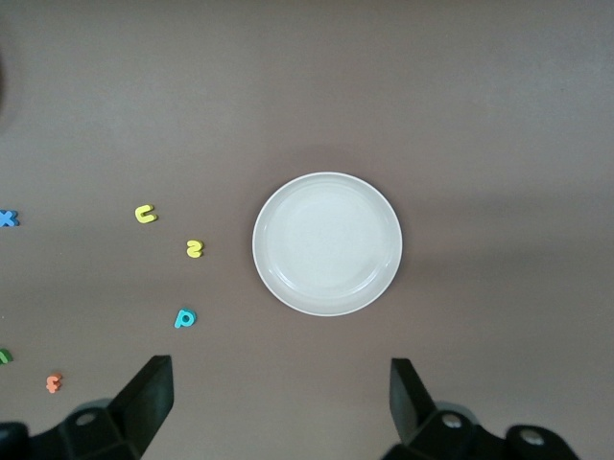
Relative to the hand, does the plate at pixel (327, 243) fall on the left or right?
right
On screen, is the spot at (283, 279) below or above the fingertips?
above
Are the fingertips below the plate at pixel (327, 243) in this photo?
yes
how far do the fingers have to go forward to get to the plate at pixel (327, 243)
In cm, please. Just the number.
35.0
